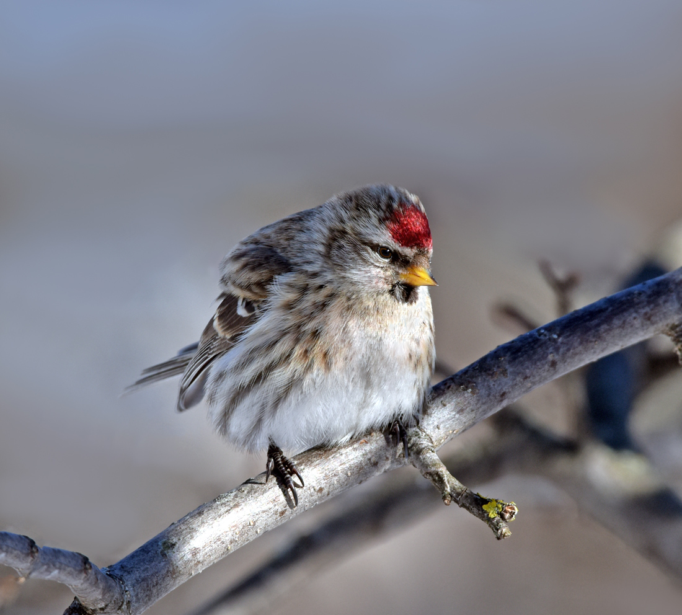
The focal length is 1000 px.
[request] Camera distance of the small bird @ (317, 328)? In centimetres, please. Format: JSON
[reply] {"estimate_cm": 28.3}
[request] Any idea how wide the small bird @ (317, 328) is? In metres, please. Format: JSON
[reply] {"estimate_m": 0.071}
